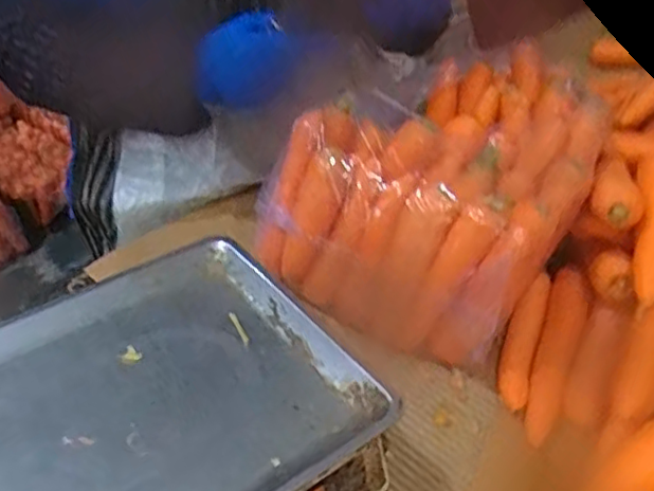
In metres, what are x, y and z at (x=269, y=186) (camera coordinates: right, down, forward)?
(-0.054, -0.055, 0.636)

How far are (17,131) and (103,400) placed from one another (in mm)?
1706

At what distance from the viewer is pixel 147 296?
21.62 inches

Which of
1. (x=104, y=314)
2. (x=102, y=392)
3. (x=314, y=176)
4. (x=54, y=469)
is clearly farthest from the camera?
(x=314, y=176)

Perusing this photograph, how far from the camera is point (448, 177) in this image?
0.59 meters

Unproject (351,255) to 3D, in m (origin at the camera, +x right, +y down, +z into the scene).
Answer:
(0.023, 0.009, 0.619)

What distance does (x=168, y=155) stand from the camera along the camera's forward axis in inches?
30.01

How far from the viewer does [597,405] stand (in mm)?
549

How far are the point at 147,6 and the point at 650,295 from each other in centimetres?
56.6

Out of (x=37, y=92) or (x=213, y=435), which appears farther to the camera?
(x=37, y=92)

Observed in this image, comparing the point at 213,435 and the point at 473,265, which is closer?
the point at 213,435

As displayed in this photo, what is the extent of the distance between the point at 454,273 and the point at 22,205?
1694 millimetres

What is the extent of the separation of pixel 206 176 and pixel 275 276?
6.75 inches

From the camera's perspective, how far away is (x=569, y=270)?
64.8 centimetres

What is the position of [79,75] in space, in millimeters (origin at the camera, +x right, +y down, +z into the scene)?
(-263, -181, 726)

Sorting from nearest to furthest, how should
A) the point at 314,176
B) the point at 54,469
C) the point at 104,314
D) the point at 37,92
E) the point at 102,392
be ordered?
the point at 54,469
the point at 102,392
the point at 104,314
the point at 314,176
the point at 37,92

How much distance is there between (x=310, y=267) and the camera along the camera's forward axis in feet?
2.12

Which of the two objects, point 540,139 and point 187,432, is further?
point 540,139

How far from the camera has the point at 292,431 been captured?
454 millimetres

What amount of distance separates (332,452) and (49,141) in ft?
6.10

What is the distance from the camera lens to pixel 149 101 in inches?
31.93

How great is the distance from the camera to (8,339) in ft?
1.64

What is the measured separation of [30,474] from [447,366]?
336mm
